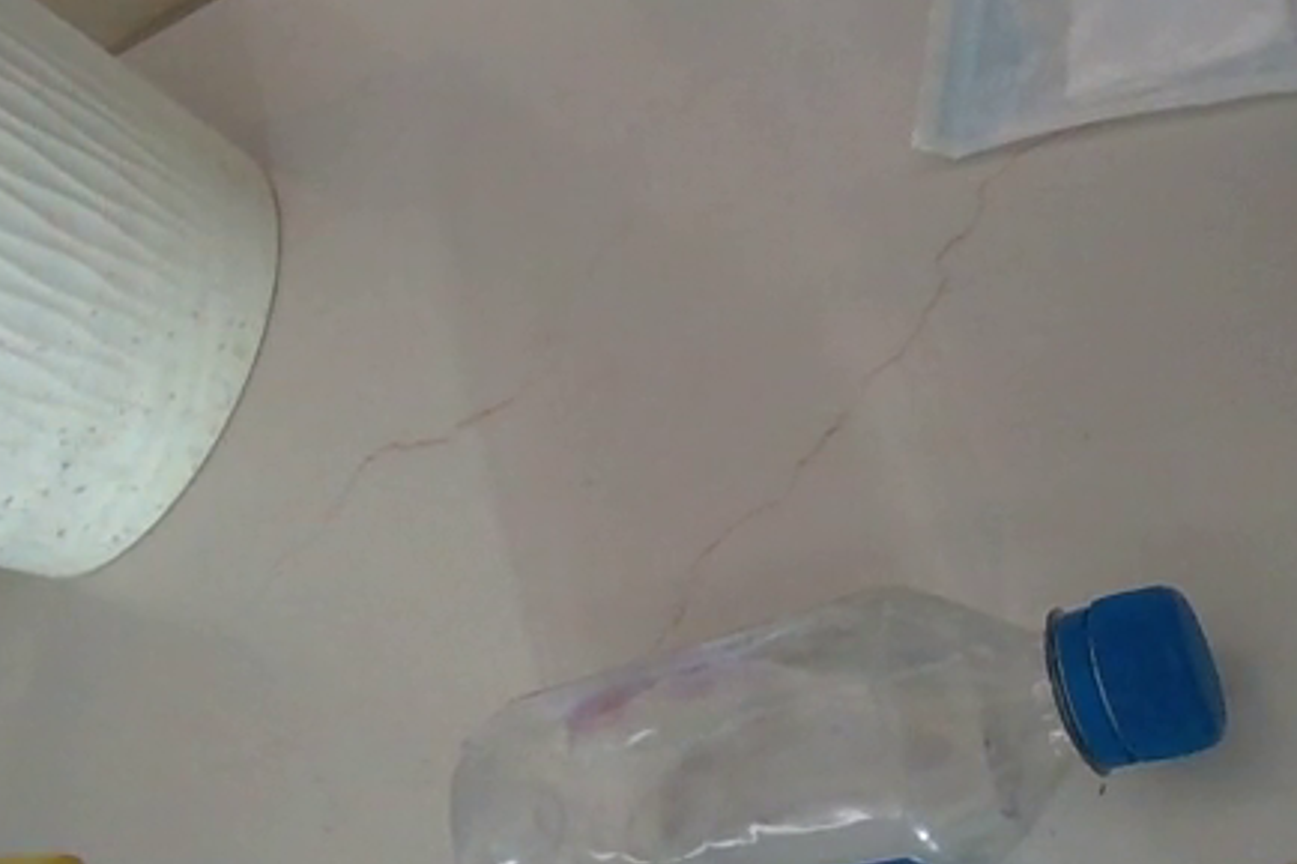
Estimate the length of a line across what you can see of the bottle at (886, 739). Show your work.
True size ≈ 16.0 cm
Opposite edges: (456, 848), (1210, 659)
Size in the image = √((1210 − 456)² + (848 − 659)²) = 777 px
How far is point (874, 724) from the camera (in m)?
0.218
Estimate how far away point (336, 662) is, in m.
0.394
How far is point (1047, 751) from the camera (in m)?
0.215
